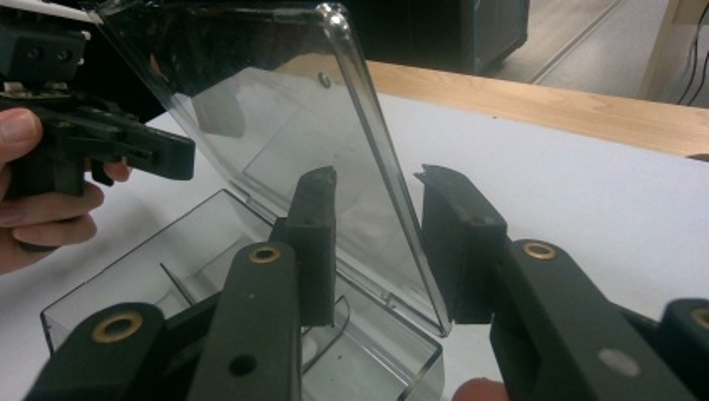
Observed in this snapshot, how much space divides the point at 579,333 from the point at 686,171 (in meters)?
0.25

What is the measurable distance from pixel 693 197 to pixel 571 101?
0.16 metres

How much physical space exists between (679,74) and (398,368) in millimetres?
1563

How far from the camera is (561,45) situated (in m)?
1.81

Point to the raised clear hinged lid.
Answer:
[285, 117]

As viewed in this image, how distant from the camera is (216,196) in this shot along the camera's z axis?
243 millimetres

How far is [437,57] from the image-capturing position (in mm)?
1473

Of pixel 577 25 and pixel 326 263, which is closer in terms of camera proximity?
pixel 326 263

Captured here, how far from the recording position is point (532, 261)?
0.07 metres

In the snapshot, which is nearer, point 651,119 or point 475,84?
point 651,119

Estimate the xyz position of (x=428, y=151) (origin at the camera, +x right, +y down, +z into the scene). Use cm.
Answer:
(6.3, -4.2, 30.3)

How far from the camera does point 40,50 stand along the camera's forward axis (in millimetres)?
223

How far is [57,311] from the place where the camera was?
0.20 meters

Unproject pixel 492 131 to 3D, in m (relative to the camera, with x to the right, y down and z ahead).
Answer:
(0.117, -0.059, 0.304)

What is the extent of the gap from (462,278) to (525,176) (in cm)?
20.7

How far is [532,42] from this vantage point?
1.90 meters

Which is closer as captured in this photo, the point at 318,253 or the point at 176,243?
the point at 318,253

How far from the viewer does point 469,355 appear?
17.6 cm
